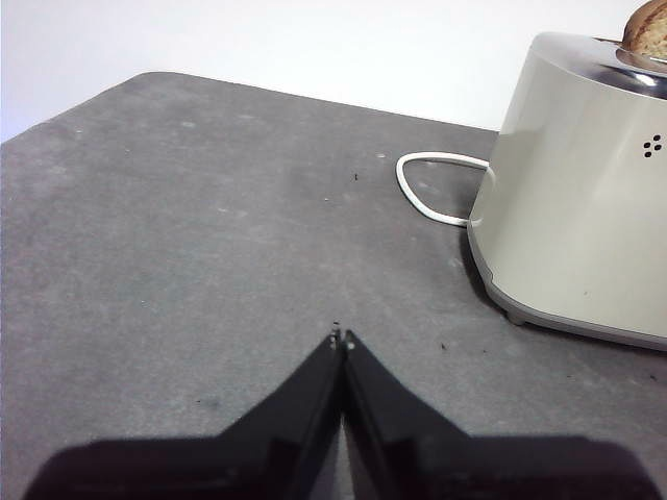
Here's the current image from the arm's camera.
1. What's the camera depth reading for point (435,403) in centimetres? Round it. Return JSON.
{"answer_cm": 27}
2. What's the camera depth reading for point (256,191) in centimetres? Round it. Return JSON.
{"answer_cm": 46}
3. What's the camera depth reading for point (644,324) in centimetres? Round it. Return JSON.
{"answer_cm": 32}
4. What's the camera depth reading for point (549,327) in centimetres? Round it. Return JSON.
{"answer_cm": 35}
